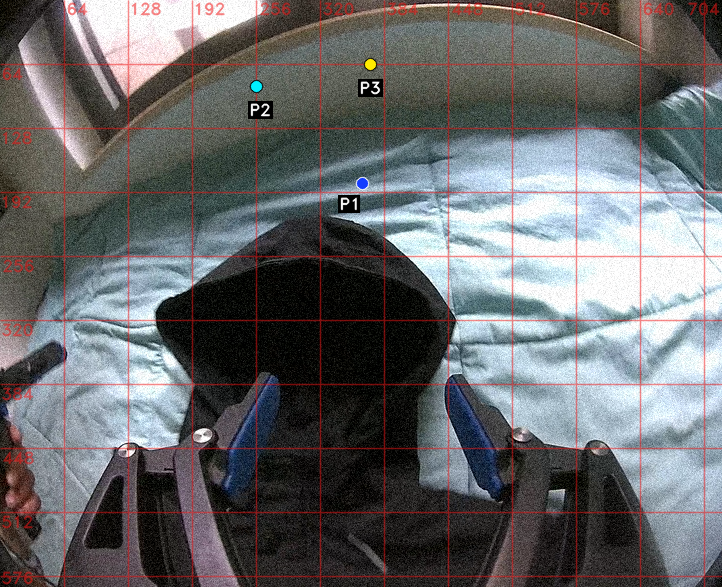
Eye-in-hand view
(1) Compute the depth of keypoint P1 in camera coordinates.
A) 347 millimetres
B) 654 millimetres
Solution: A
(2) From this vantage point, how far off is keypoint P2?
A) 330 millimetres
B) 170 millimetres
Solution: A
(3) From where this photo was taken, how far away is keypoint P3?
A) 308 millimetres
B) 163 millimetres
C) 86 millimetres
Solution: A
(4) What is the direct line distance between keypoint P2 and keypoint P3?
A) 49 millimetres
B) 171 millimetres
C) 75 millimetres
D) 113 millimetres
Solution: B
